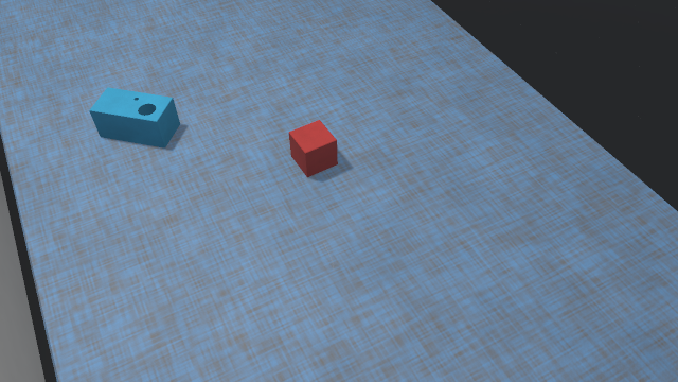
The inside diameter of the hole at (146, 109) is 2cm.
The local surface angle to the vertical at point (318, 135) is 90 degrees.
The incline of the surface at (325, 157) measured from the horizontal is 90 degrees.
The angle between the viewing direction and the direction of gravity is 42 degrees.
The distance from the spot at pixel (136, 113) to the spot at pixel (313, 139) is 20cm.
